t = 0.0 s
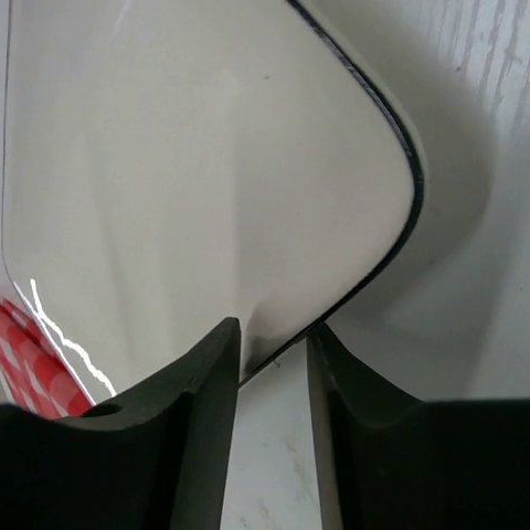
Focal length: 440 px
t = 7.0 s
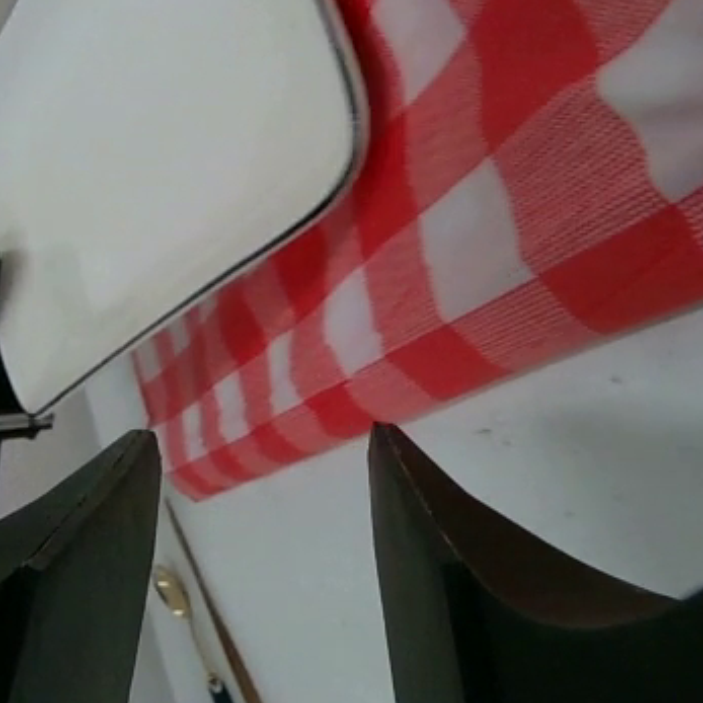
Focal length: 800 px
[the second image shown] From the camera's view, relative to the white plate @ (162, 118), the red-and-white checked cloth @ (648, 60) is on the right.
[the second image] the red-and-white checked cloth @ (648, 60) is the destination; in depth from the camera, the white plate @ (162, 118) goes closer
